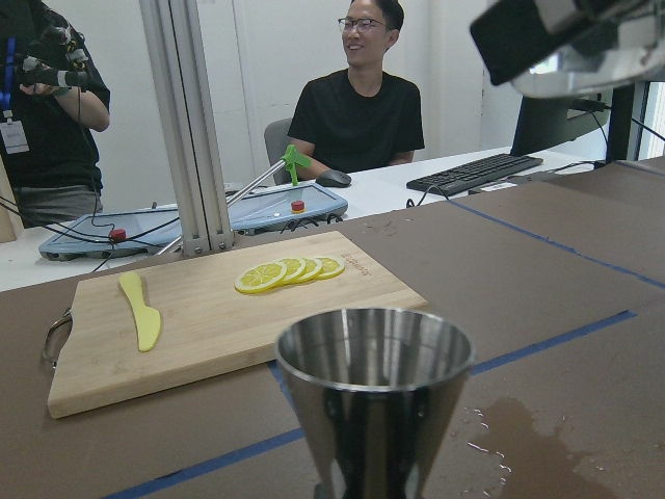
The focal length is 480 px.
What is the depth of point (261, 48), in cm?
242.5
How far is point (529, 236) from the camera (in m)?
0.65
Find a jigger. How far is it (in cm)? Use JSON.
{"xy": [375, 376], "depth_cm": 14.1}
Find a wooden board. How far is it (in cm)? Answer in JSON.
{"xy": [218, 330], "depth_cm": 44.0}
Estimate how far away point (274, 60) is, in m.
2.47
